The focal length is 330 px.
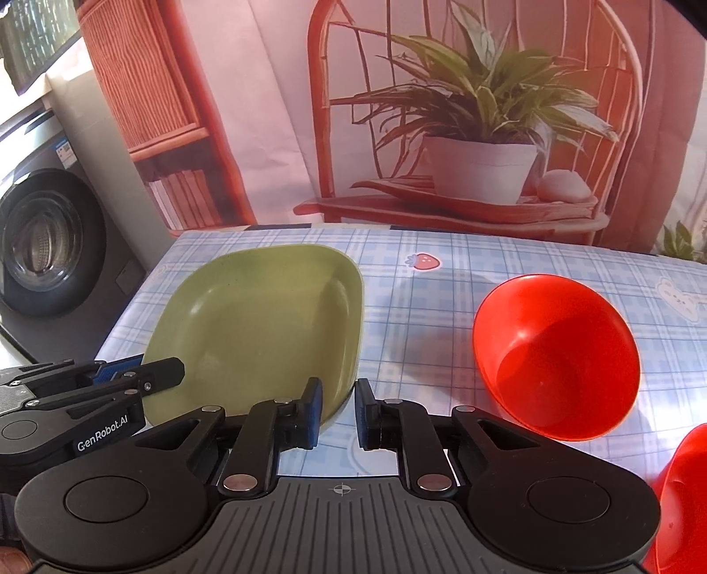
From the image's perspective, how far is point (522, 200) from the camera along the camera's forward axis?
0.370 m

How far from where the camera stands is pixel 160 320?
0.199 metres

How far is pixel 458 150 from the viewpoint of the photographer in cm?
34.6

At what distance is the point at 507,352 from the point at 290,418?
0.182 m

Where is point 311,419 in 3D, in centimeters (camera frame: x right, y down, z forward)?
(-0.8, 3.4, 9.6)

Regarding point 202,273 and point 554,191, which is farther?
point 554,191

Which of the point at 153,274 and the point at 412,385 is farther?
the point at 153,274

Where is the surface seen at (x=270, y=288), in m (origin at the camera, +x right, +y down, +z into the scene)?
(-0.046, -0.013, 0.222)

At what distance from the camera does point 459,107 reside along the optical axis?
0.304 m

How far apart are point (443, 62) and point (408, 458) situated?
14.54 inches

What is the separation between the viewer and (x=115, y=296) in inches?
43.64

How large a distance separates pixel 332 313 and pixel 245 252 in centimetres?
7.6

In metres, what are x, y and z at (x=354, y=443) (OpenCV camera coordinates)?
(0.011, 0.088, 0.202)

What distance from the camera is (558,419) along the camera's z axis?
0.178m

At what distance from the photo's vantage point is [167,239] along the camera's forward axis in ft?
3.676

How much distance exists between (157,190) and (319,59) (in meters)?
0.350

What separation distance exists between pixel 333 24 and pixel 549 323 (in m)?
0.356

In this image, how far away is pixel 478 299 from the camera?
0.261 meters

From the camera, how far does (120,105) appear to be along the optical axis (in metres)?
0.352

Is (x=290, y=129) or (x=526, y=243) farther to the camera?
(x=290, y=129)

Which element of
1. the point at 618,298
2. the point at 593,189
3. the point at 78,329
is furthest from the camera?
the point at 78,329

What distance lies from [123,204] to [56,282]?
0.394m

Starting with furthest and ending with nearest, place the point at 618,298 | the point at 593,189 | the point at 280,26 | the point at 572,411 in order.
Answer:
the point at 593,189, the point at 280,26, the point at 618,298, the point at 572,411
